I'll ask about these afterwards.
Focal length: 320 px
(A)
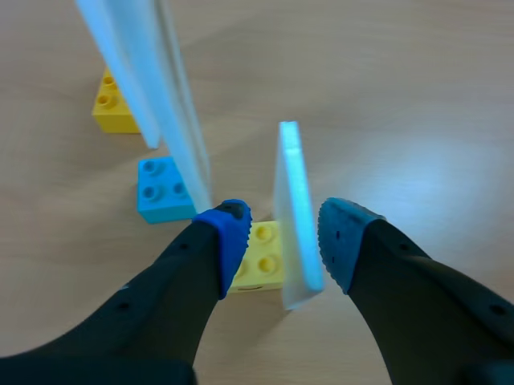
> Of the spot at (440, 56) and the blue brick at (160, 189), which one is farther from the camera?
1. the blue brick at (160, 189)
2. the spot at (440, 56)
2
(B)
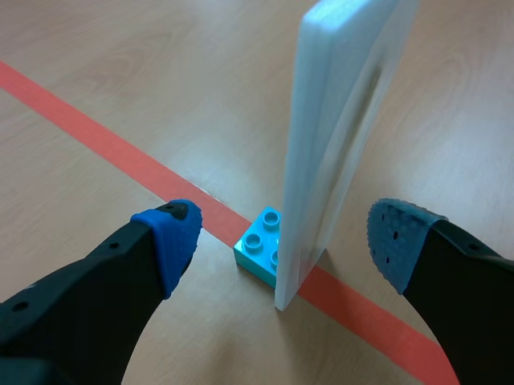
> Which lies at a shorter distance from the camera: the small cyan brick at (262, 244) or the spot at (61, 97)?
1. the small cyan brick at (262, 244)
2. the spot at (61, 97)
1
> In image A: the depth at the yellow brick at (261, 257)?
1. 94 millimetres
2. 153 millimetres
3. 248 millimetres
2
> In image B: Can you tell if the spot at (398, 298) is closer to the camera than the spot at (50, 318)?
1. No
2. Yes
1
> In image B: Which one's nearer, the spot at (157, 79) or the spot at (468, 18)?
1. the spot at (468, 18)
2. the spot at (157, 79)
2
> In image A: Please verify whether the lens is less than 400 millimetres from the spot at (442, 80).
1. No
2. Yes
2
